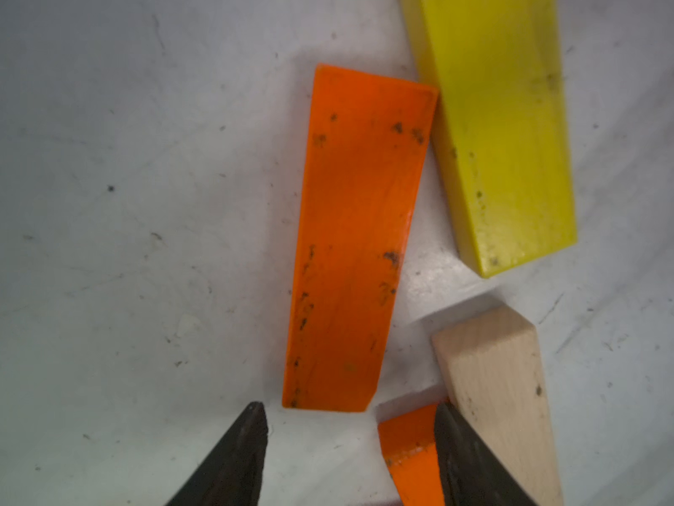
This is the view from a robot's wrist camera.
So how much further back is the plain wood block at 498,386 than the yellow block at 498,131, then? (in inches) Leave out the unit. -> 0.9
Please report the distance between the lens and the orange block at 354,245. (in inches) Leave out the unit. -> 3.0
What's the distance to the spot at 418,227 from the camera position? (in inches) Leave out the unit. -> 3.4
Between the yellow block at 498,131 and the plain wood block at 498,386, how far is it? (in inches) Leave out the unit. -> 2.8
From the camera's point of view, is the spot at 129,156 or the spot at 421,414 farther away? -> spot at 421,414
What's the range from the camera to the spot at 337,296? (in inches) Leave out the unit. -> 3.1
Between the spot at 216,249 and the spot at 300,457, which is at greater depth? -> spot at 300,457
